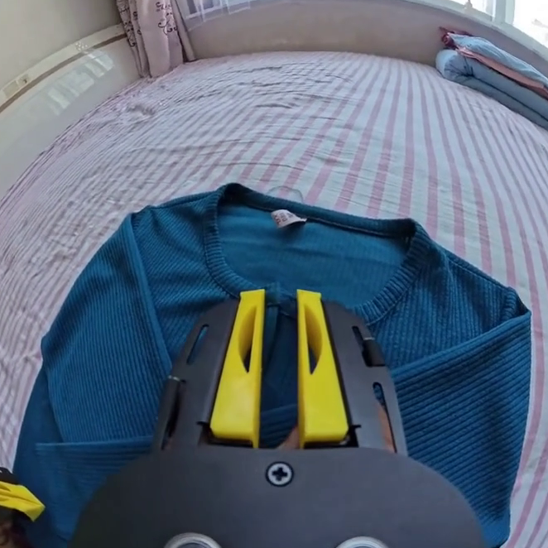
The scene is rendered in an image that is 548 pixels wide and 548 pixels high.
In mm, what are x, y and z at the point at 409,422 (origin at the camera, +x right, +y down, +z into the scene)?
(138, 149, 182)

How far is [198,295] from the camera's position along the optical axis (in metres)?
0.300

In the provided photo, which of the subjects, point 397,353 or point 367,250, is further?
point 367,250

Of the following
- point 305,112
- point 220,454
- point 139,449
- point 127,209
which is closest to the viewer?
point 220,454

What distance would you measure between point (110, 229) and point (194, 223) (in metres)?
0.255

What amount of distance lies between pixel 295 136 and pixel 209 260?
0.375 metres

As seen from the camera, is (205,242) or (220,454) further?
(205,242)

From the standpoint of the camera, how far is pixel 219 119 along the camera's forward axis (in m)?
0.648

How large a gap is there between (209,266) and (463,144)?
2.261 feet

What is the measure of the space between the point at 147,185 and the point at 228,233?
334 millimetres

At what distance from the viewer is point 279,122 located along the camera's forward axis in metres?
0.556

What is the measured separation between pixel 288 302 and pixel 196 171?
0.402 meters

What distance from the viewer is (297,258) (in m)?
0.314

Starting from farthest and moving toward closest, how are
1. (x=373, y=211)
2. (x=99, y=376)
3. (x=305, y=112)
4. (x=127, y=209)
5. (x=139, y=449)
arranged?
(x=305, y=112), (x=127, y=209), (x=373, y=211), (x=99, y=376), (x=139, y=449)

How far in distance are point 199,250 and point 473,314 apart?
0.399 meters

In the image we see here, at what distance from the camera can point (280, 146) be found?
0.483 m

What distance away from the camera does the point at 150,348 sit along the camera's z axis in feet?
0.853

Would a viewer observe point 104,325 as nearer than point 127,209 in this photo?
Yes

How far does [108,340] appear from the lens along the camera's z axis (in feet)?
0.915

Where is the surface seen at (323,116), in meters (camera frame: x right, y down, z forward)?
(0.127, -0.428, 0.548)

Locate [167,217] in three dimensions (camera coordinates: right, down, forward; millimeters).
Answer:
(-196, -107, 402)

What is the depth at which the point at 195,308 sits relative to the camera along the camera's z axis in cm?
29.2

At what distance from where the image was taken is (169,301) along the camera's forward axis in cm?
30.1
